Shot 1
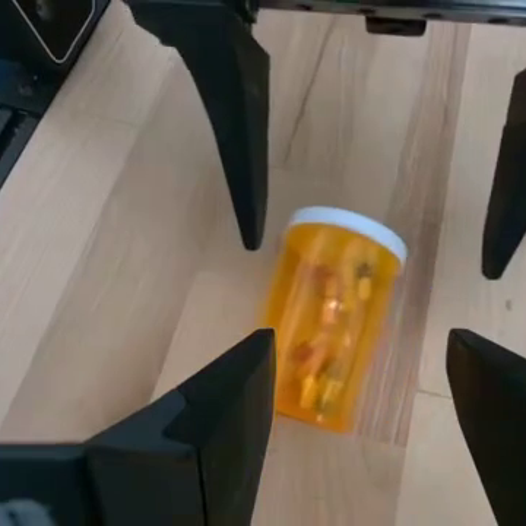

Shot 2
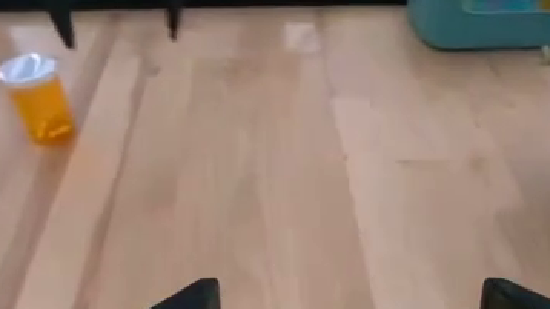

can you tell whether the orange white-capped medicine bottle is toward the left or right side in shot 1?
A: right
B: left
A
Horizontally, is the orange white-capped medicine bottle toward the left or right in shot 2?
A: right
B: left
B
